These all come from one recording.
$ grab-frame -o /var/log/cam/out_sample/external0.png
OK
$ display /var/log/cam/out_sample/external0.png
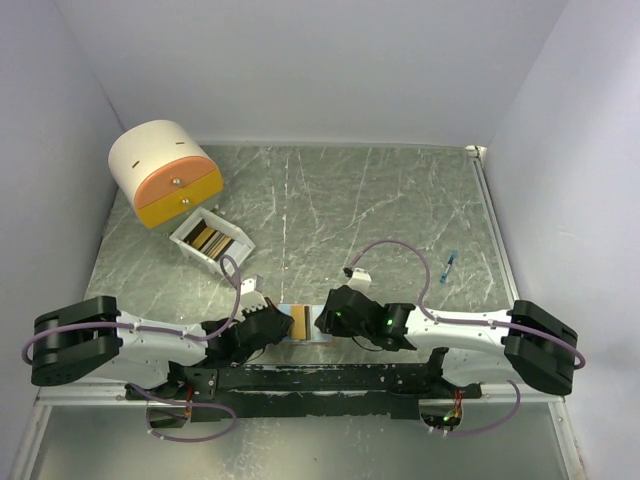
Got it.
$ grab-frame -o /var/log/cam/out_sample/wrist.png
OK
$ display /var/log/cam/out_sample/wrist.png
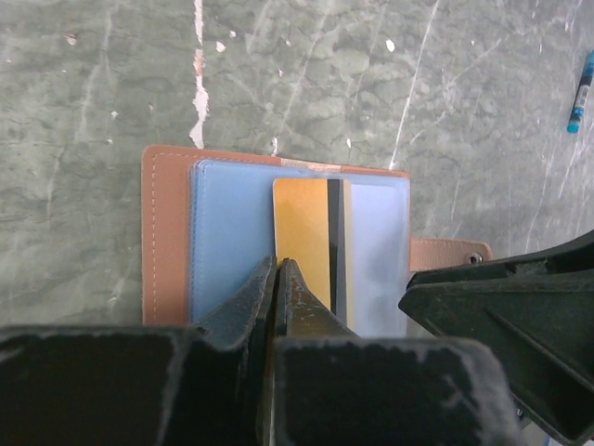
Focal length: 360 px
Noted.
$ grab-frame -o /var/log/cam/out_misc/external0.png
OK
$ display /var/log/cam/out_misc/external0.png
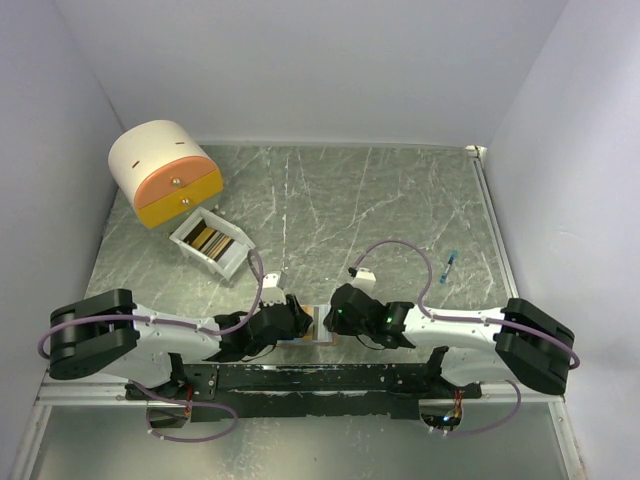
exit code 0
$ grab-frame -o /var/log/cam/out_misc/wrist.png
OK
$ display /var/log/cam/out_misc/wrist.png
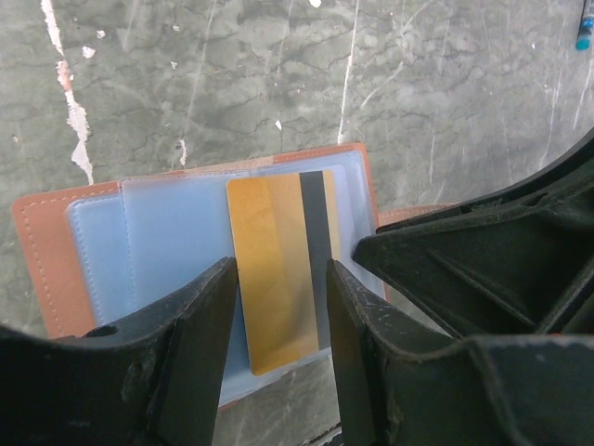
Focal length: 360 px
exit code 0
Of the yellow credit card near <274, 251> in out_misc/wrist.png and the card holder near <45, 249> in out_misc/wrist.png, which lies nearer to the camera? The card holder
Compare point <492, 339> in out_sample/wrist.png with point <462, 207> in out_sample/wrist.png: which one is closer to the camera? Point <492, 339> in out_sample/wrist.png
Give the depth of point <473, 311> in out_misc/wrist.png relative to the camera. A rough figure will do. 15 centimeters
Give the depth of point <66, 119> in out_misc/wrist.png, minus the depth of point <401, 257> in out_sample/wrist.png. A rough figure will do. -9 centimeters
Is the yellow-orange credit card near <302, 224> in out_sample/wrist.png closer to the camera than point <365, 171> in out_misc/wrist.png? Yes
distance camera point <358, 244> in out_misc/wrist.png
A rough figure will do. 17 centimeters
